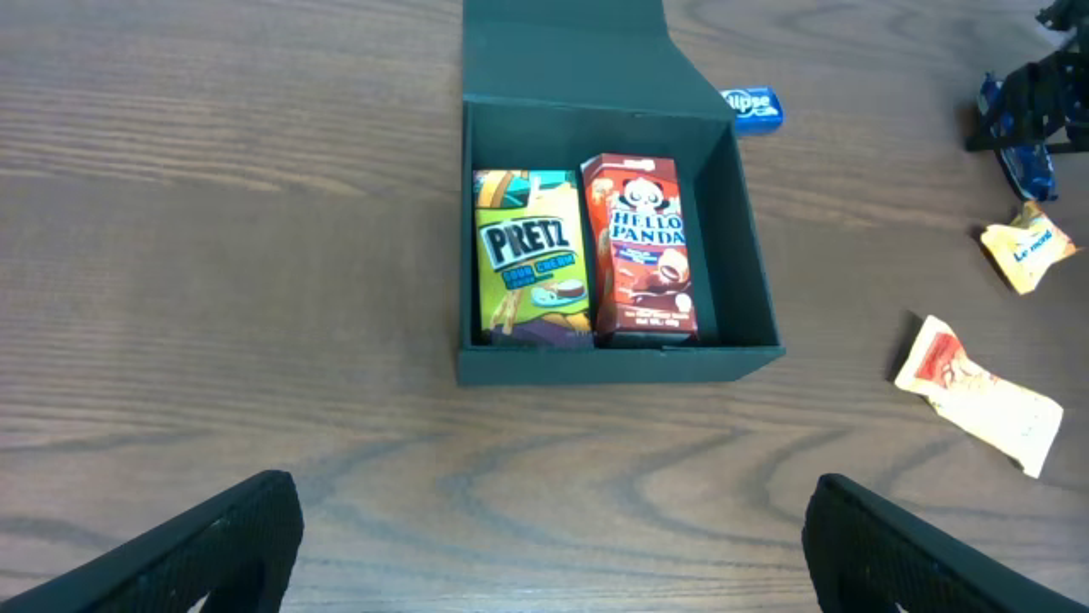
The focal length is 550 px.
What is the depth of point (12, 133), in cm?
40.4
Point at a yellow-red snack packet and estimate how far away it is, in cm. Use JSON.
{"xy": [1004, 414], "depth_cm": 41.2}
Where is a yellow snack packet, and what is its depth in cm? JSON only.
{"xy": [1030, 246], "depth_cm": 47.1}
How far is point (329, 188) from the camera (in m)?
0.424
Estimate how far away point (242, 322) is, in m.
0.377
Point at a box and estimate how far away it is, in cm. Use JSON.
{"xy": [584, 85], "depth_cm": 41.4}
